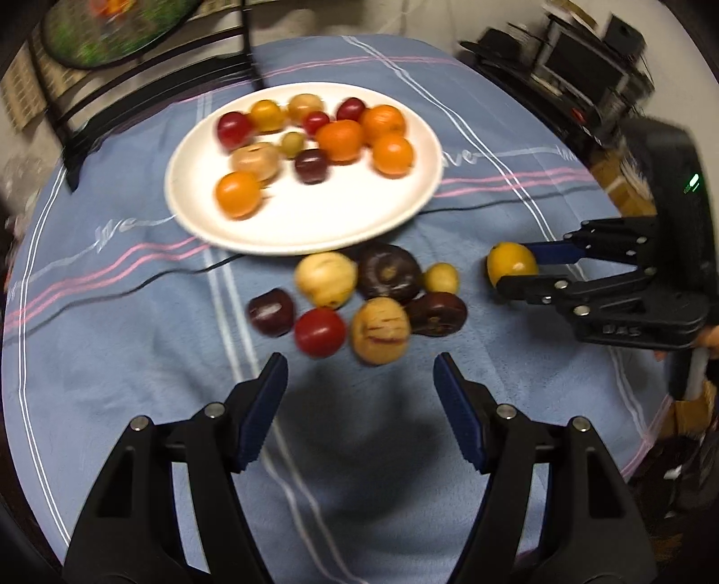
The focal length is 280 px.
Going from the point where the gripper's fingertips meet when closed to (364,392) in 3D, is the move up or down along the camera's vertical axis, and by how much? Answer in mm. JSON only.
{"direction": "down", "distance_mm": 34}

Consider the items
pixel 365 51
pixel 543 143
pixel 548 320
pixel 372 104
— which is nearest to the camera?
pixel 548 320

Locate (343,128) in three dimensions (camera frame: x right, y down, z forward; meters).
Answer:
(-0.013, -0.138, 0.216)

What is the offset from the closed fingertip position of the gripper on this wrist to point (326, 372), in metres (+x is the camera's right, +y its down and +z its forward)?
(-0.021, 0.021, 0.039)

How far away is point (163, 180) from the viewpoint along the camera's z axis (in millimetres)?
227

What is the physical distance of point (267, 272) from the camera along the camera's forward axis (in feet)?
0.643

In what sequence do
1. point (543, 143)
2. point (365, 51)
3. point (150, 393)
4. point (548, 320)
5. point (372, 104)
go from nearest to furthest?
point (150, 393)
point (548, 320)
point (372, 104)
point (543, 143)
point (365, 51)

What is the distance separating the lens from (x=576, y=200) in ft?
0.883

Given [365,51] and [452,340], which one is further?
[365,51]

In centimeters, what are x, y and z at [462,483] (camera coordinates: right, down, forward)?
(6.9, 13.2, 13.9)

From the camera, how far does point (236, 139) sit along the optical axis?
22.2 centimetres

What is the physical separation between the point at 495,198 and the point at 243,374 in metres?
0.273

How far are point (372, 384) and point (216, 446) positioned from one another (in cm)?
12.3

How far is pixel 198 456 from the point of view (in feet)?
0.170

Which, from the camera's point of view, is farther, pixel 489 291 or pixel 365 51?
pixel 365 51

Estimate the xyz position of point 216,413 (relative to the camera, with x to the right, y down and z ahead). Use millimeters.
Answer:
(-44, 39, 70)

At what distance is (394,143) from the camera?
0.702 ft

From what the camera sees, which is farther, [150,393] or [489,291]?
[489,291]

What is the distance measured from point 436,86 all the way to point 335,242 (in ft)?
1.161

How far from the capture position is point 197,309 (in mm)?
175

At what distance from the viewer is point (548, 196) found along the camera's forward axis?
26.1 cm

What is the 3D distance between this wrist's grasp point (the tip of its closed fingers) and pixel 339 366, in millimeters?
47

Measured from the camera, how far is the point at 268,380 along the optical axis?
0.304ft

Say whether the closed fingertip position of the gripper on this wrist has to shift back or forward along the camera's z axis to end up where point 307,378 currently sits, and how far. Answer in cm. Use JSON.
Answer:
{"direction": "forward", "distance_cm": 3.6}

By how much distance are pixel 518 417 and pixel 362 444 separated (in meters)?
0.111

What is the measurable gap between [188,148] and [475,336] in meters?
0.311

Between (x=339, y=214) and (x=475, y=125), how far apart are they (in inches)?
9.73
